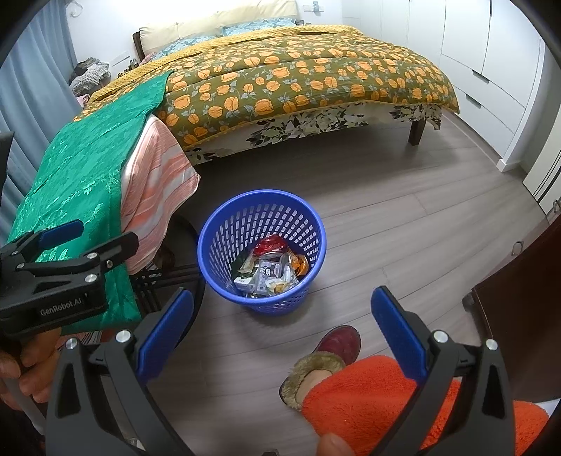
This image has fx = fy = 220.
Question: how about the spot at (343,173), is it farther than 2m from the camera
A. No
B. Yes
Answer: A

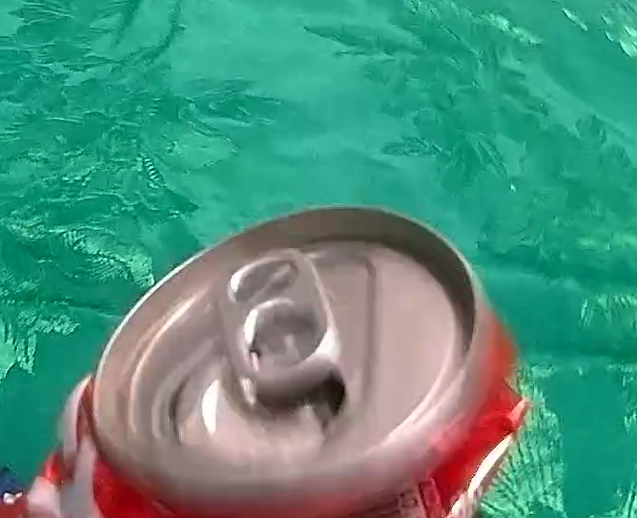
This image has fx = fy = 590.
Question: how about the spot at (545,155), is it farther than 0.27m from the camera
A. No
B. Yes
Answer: A

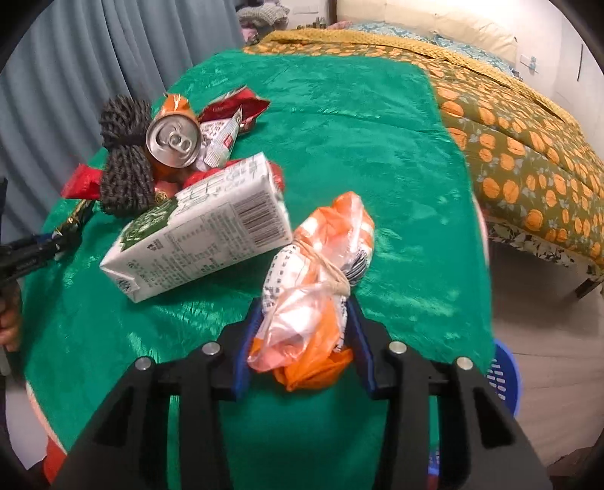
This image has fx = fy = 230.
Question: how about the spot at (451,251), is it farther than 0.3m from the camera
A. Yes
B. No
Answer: B

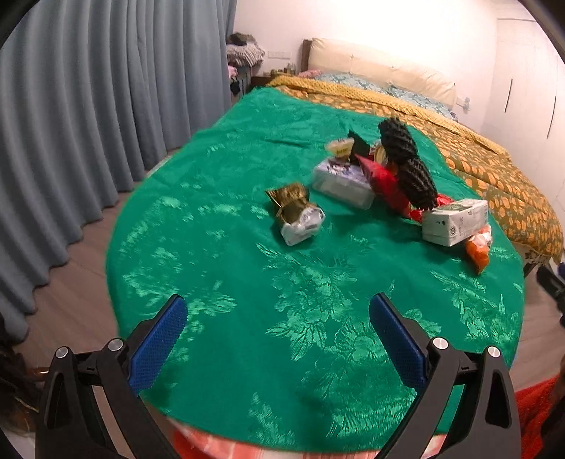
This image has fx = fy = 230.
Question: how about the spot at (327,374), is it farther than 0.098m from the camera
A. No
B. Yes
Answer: B

